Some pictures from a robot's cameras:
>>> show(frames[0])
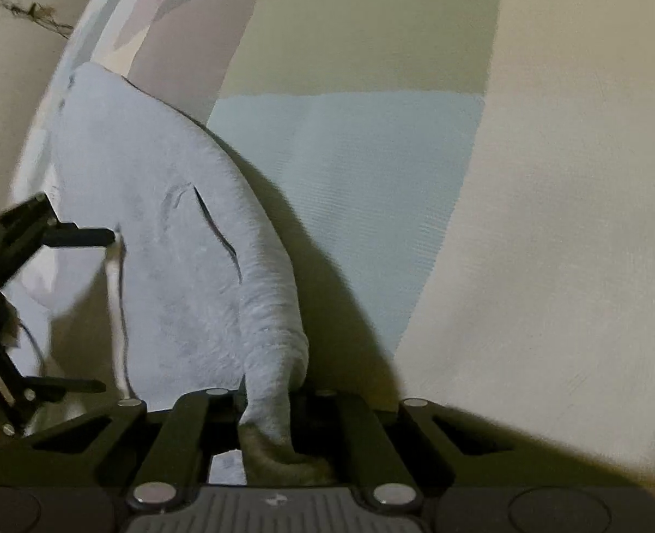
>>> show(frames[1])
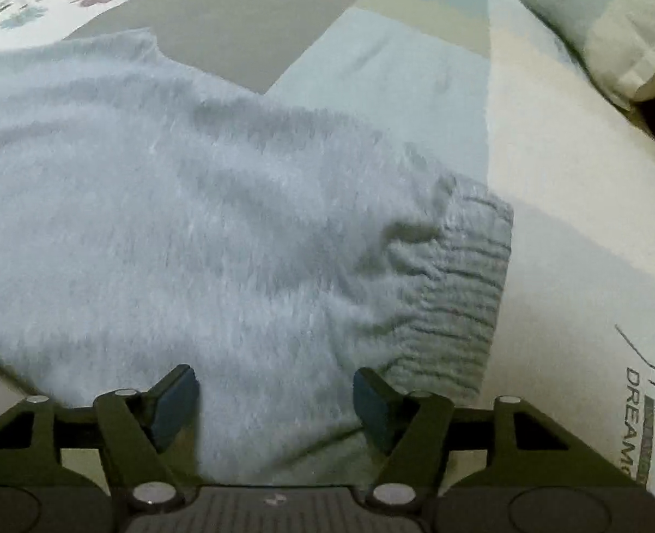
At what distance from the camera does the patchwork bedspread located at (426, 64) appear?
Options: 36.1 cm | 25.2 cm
36.1 cm
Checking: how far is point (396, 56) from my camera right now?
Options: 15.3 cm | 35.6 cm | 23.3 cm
35.6 cm
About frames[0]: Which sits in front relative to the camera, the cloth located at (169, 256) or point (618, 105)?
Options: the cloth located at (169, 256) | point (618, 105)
point (618, 105)
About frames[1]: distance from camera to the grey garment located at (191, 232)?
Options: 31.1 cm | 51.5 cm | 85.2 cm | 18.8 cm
18.8 cm
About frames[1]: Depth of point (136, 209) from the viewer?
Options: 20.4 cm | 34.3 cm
20.4 cm
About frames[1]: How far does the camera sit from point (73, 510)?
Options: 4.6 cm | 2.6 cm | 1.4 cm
4.6 cm
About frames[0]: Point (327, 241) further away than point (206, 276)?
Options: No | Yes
No
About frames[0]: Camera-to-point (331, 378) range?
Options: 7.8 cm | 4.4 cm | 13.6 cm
13.6 cm
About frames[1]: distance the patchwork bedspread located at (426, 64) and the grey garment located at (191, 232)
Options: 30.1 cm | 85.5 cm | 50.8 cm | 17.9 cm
30.1 cm
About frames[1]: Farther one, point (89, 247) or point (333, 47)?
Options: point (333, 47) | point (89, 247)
point (333, 47)
